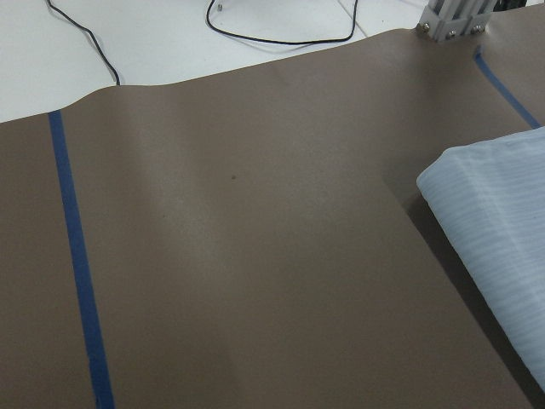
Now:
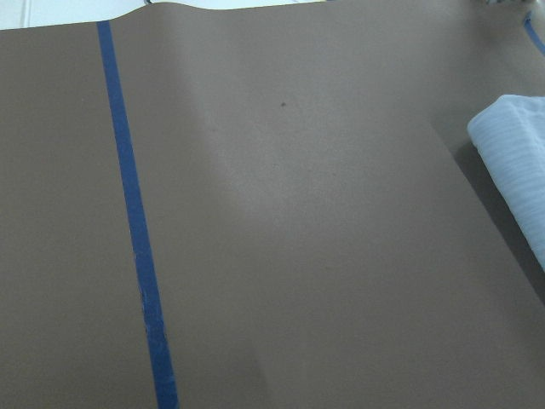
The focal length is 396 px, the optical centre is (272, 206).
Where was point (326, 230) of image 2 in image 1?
[279, 308]
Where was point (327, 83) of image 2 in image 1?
[277, 149]
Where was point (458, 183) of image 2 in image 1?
[412, 241]
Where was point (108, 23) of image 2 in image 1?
[59, 112]
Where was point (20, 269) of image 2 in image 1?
out of view
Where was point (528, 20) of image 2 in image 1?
[479, 55]
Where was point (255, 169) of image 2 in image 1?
[207, 250]
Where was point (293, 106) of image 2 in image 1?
[243, 178]
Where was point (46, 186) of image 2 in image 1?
[0, 292]
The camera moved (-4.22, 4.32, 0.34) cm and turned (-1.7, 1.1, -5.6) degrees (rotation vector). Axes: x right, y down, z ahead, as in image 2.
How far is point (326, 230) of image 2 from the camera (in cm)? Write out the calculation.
Same point in image 1: (279, 308)
Lens distortion: small
Without the rotation = (279, 308) rotated by (1.7, -1.1, 5.6) degrees = (262, 295)
Disparity in y = 295 - 230 = 65 px
Pixels from centre = 295 - 206 = 89 px
Depth = (focal length * move down - pixels from centre * move ahead) / disparity = (396 * 4.32 - 89 * 0.34) / 65 = (1710.72 - 30.26) / 65 = 1680.46 / 65 = 25.9 cm
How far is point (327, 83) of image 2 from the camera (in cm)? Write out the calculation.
Same point in image 1: (277, 149)
Lens distortion: small
Without the rotation = (277, 149) rotated by (1.7, -1.1, 5.6) degrees = (276, 137)
Disparity in y = 137 - 83 = 54 px
Pixels from centre = 137 - 206 = -69 px
Depth = (focal length * move down - pixels from centre * move ahead) / disparity = (396 * 4.32 - (-69) * 0.34) / 54 = (1710.72 - (-23.46)) / 54 = 1734.18 / 54 = 32.1 cm
